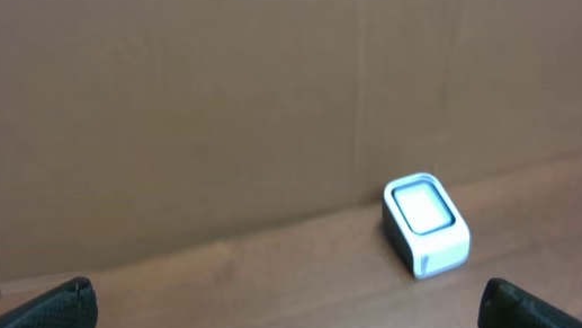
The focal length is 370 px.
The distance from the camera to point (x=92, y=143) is 502 mm.
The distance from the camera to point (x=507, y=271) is 523 mm.
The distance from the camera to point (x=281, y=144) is 561 mm.
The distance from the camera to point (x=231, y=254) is 606 mm.
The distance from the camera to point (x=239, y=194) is 602 mm.
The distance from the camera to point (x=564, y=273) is 510 mm.
